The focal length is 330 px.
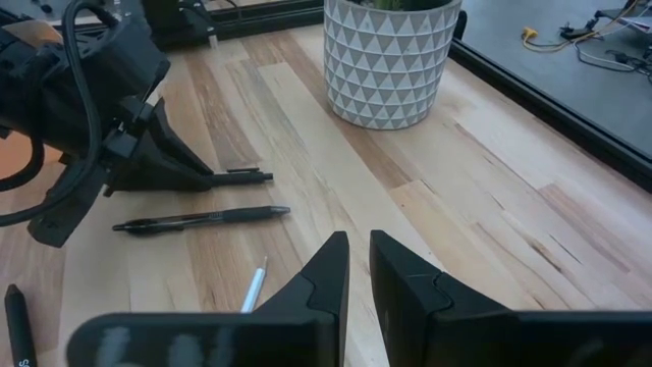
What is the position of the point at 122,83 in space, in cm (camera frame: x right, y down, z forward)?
(-13.0, -6.5, 20.9)

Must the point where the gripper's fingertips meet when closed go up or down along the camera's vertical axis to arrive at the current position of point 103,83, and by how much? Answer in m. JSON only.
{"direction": "up", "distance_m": 0.083}

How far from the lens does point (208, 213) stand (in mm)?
278

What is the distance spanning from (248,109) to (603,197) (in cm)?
37.6

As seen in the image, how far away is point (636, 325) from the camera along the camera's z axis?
1.37 inches

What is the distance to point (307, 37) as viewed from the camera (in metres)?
0.53

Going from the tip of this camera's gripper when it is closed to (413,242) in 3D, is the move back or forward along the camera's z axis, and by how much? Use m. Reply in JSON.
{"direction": "forward", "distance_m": 0.160}

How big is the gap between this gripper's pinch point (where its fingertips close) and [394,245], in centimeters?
1.9

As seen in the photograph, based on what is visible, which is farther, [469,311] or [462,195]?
[462,195]

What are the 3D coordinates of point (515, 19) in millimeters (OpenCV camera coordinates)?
(1638, -1429, 2841)

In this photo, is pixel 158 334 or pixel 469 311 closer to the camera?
pixel 158 334

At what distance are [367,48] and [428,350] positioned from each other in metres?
0.29

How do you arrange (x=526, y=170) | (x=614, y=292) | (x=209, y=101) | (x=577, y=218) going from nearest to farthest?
(x=614, y=292), (x=577, y=218), (x=526, y=170), (x=209, y=101)

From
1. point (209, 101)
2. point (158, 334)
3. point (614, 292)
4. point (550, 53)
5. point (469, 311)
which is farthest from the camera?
point (550, 53)

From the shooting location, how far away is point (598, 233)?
0.28 m

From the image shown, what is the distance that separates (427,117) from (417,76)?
0.08 m

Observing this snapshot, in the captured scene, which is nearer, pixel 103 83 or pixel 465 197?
pixel 103 83

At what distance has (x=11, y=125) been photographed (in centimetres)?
21.5

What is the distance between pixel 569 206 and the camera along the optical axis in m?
0.30

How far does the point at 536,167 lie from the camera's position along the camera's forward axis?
0.33 meters

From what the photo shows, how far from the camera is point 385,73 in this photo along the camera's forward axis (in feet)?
1.03

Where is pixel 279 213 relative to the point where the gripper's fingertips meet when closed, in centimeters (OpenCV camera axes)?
(-5.1, 0.6, 17.2)

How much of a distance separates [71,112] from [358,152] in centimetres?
23.8

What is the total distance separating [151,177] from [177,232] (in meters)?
0.05

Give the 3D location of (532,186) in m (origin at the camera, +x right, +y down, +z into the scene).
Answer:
(0.196, 0.001, 0.314)

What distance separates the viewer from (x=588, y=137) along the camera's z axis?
0.35 m

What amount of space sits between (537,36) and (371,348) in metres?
3.20
